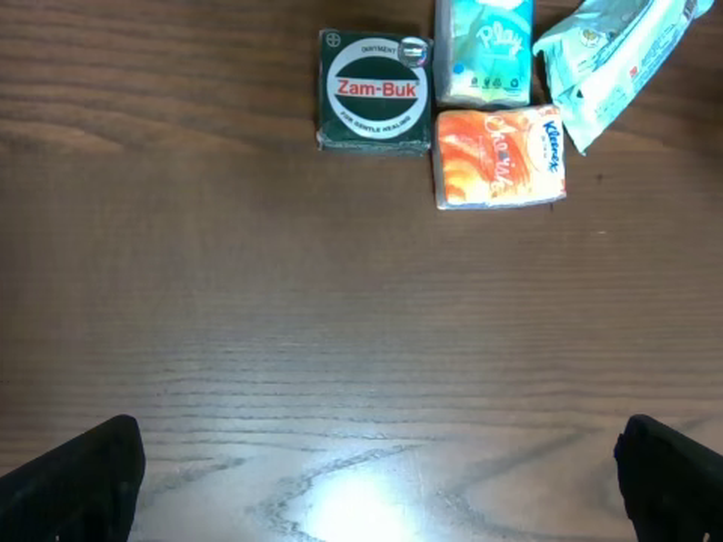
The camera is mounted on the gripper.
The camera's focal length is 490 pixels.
Q: I'd like the distance from the camera to the surface at (217, 512).
A: The depth is 292 mm.
Q: What depth would a depth sensor at the camera report for the surface at (642, 207)?
A: 312 mm.
Q: Need depth of the surface at (9, 440) from the camera.
A: It's roughly 280 mm from the lens.
Q: How much distance separates the camera from the surface at (657, 211)?
A: Somewhere near 313 mm.
Q: How far from the camera would you say the surface at (416, 247) is?
A: The camera is 299 mm from the surface at (416, 247).
Q: camera to the surface at (223, 488) distance pls
A: Maybe 292 mm.
Q: distance the surface at (223, 488) and the surface at (642, 207)
A: Roughly 316 mm in a straight line.
Q: How far away from the viewer does the surface at (54, 428) sit?
A: Around 282 mm.
